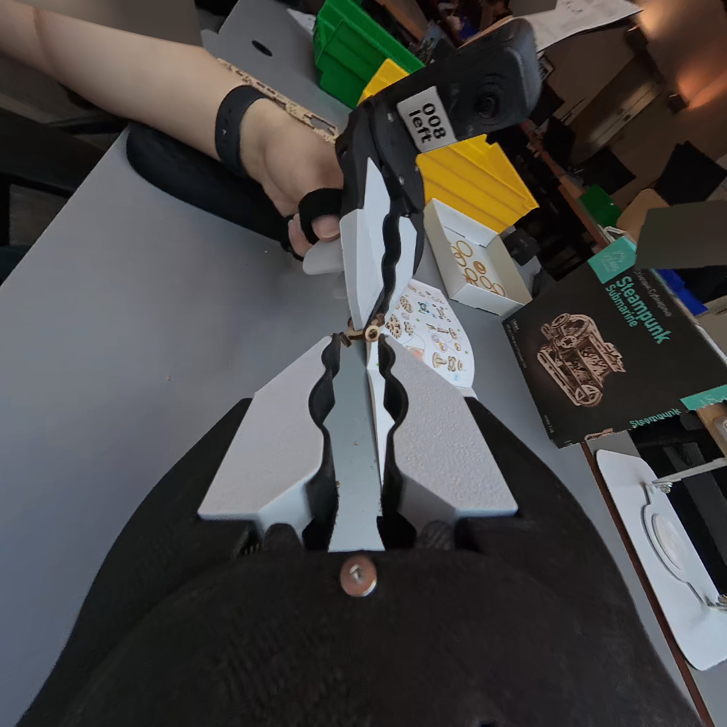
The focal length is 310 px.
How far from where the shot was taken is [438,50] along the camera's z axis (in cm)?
89.8

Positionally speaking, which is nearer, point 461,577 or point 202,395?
point 461,577

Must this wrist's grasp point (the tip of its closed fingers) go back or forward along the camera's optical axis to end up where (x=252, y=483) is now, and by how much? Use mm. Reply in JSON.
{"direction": "back", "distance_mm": 84}

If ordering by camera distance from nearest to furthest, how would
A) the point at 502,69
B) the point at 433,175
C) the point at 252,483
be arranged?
the point at 252,483, the point at 502,69, the point at 433,175

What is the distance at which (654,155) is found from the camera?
4.420m

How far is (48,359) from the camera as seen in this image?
6.64 inches

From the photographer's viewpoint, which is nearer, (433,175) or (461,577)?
(461,577)

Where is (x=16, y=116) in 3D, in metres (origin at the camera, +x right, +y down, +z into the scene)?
(-0.383, -0.273, 0.337)

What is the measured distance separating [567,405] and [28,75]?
199.4 cm

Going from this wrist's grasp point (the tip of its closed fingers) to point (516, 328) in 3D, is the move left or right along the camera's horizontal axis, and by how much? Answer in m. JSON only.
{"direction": "right", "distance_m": 0.228}

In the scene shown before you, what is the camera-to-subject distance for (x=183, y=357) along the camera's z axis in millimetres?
206

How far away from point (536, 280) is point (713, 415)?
384mm

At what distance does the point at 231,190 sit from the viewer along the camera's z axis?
27.8 centimetres

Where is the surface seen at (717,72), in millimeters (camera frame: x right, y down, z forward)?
(4681, -3845, 4031)

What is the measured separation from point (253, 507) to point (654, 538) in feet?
1.732

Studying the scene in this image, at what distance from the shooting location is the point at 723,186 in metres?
1.376

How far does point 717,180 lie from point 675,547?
184.0cm

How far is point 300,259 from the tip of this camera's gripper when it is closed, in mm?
142

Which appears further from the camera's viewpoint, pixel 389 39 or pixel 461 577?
pixel 389 39

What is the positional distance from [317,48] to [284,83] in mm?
157

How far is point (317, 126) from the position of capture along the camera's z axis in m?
0.473

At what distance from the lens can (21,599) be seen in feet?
0.412

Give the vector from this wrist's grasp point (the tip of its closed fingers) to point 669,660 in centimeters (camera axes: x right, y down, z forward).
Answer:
(30.0, 30.3, 14.4)

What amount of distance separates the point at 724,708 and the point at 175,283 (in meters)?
0.648

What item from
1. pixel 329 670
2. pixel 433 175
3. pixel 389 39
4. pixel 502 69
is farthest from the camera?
pixel 389 39

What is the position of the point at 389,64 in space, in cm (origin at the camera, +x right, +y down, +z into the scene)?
(4.2, -48.2, 49.2)

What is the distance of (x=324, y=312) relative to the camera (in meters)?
0.294
